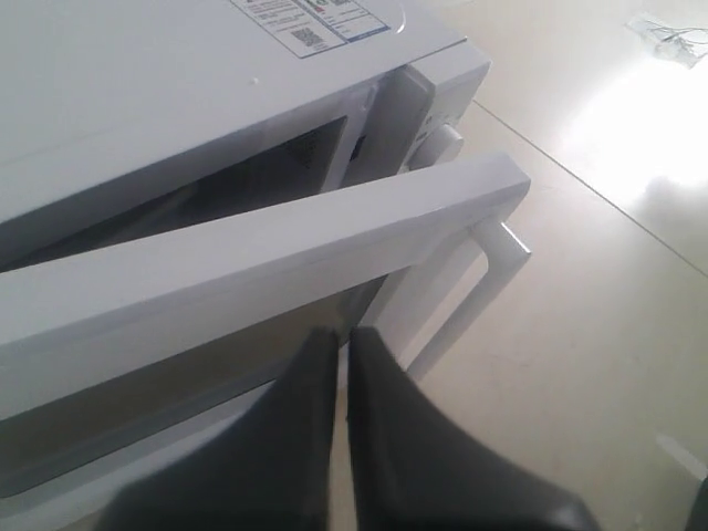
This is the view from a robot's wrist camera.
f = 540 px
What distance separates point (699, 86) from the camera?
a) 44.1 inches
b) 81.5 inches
a
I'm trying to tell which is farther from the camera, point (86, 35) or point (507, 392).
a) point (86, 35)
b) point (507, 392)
b
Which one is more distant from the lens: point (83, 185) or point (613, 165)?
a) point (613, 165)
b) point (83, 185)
a
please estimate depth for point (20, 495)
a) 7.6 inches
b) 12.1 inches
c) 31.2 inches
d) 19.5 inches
b
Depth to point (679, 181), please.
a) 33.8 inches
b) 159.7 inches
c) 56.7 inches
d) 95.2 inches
a
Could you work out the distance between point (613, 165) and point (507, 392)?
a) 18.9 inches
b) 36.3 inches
a
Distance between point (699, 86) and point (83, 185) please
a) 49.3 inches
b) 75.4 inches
a
